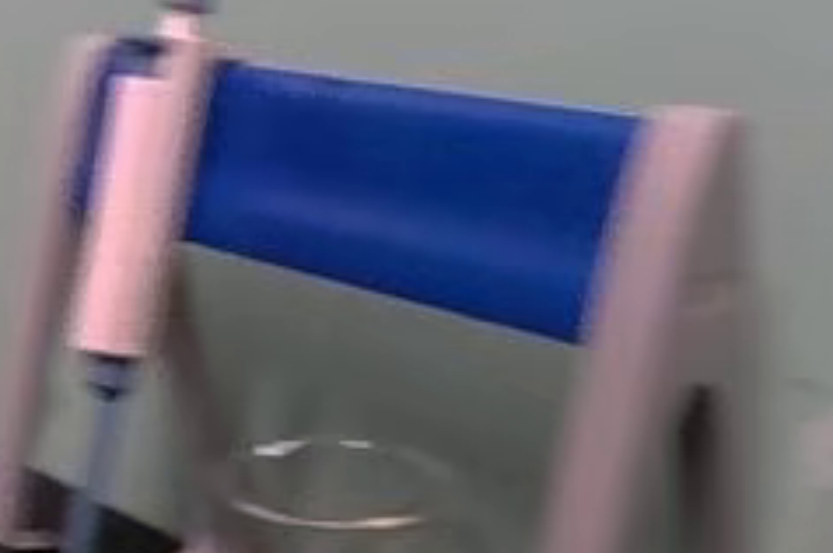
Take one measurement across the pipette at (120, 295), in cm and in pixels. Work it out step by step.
Physical span: about 3.2 cm
Edge pixels: (78, 288), (161, 302)
Span in the image = sqrt((161 - 78)^2 + (302 - 288)^2) = 84 px
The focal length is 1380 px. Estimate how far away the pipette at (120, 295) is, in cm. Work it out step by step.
Distance from the camera = focal length * physical span / span in the image = 1380 * 3.2 / 84 = 52.6 cm
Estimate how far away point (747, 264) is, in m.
0.409
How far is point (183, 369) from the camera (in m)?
0.632
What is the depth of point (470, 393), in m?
0.580
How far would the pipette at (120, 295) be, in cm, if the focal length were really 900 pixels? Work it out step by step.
Distance from the camera = focal length * physical span / span in the image = 900 * 3.2 / 84 = 34.3 cm
